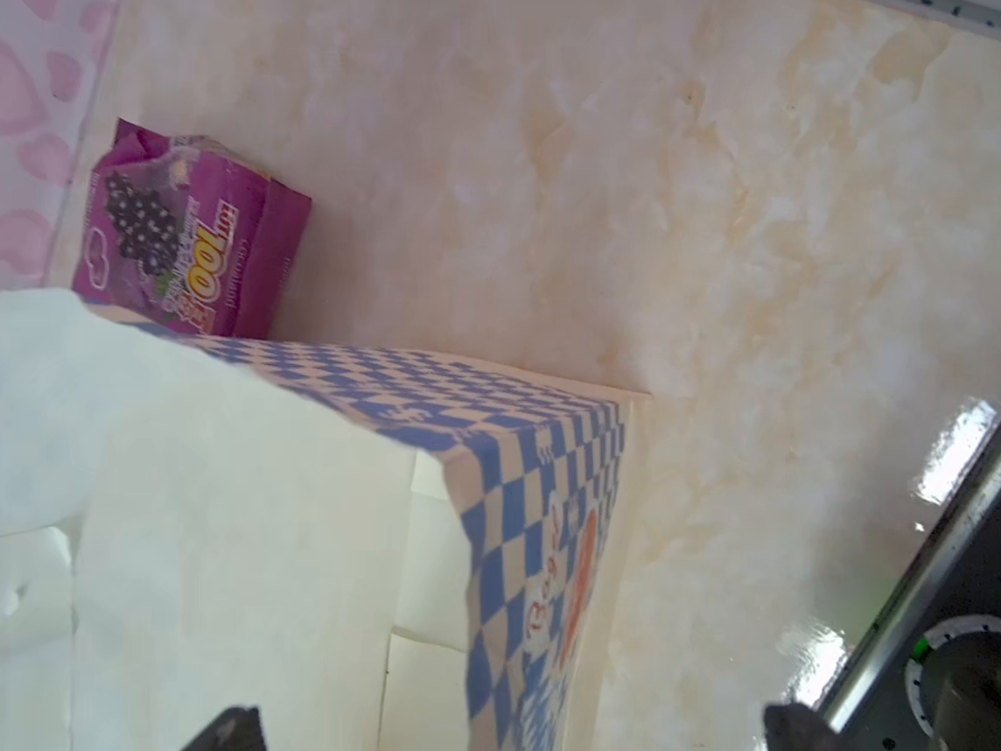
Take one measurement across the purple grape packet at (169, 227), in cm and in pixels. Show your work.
Actual size ≈ 14.4 cm
Edges: (89, 200), (290, 269)
Size in the image = √((290 - 89)² + (269 - 200)²) = 213 px
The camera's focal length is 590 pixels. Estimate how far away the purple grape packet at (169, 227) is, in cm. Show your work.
Distance = focal length · actual size / size in the image = 590 · 14.4 / 213 = 39.9 cm
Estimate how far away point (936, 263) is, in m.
0.30
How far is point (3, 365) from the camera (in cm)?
16.4
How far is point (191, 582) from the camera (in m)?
0.25
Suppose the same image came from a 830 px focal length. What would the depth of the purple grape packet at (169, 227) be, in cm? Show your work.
Distance = focal length · actual size / size in the image = 830 · 14.4 / 213 = 56.1 cm
